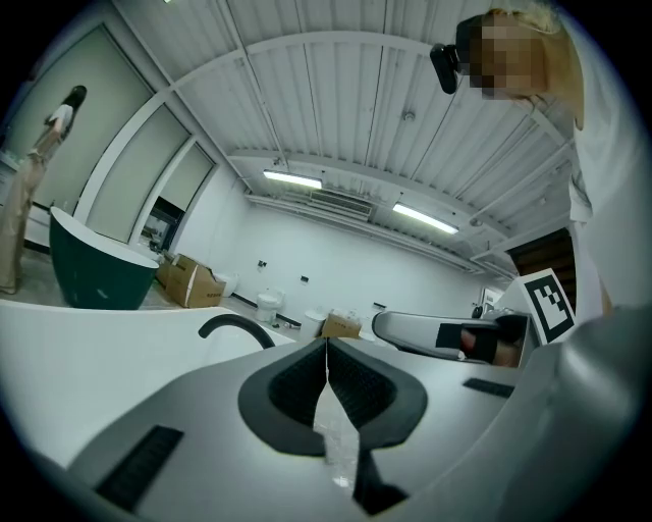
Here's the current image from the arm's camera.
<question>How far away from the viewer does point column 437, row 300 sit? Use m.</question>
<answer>approximately 3.08 m</answer>
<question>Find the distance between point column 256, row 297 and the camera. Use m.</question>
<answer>approximately 3.45 m</answer>
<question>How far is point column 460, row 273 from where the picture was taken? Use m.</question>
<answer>approximately 3.15 m</answer>
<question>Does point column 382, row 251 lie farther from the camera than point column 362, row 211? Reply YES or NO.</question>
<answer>YES</answer>
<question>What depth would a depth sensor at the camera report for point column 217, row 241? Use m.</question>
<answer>approximately 3.16 m</answer>
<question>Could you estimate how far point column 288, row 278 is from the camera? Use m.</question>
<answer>approximately 3.48 m</answer>
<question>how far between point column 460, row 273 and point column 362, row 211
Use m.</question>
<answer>approximately 3.02 m</answer>
